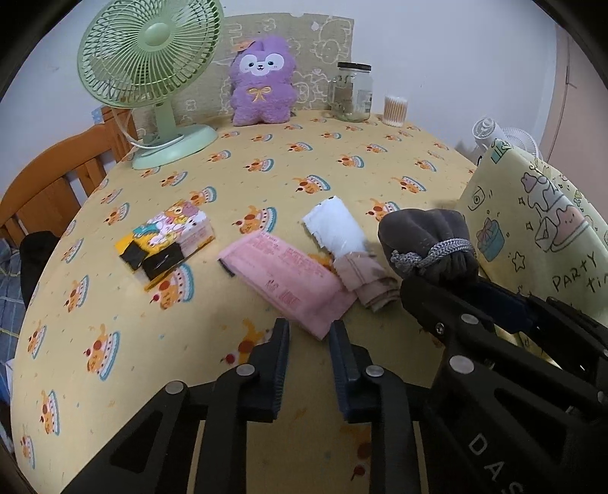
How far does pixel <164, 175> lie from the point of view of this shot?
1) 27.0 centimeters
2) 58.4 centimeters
1)
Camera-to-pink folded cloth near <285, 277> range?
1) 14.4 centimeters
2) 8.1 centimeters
1)
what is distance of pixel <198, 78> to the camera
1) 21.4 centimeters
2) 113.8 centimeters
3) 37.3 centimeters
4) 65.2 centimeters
3)
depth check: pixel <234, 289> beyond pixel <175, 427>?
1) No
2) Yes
2)
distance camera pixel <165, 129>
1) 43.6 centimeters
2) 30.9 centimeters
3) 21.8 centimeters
2)
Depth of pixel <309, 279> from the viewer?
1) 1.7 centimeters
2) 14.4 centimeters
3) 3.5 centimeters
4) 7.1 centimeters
2)
